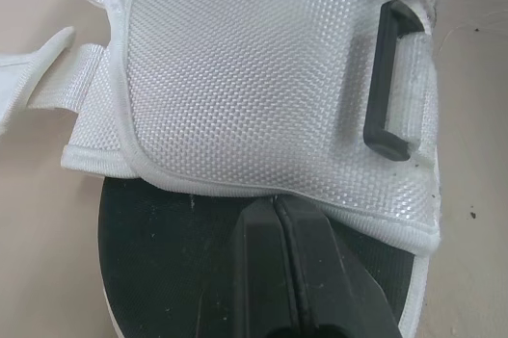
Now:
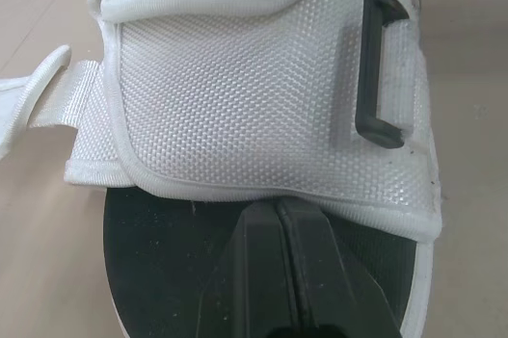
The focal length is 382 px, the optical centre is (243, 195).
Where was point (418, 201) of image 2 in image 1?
moved
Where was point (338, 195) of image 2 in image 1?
moved
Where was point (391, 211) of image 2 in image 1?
moved
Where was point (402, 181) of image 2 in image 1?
moved
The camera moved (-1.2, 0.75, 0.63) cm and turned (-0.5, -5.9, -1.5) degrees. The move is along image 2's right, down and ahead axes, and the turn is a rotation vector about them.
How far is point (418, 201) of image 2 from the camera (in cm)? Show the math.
Same point in image 1: it moved, so can't triangulate
Depth by eye ≈ 8.4 cm
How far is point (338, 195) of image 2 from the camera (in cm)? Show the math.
Same point in image 1: it moved, so can't triangulate
Depth by eye ≈ 8.4 cm
